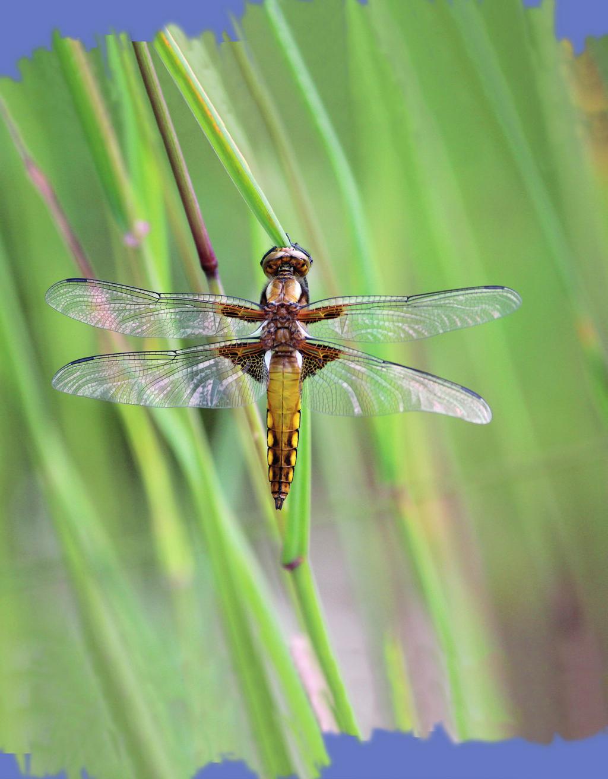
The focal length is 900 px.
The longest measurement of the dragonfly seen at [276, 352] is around 7.1 centimeters.
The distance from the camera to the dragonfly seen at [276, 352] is 14.1 centimeters.
